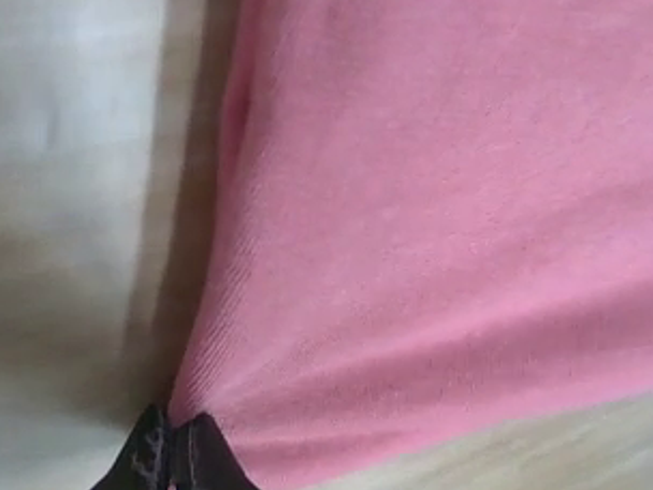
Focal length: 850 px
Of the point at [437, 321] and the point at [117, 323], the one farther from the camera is the point at [437, 321].
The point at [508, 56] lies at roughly 14.9 centimeters from the camera.
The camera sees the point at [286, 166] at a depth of 13.1 centimeters.
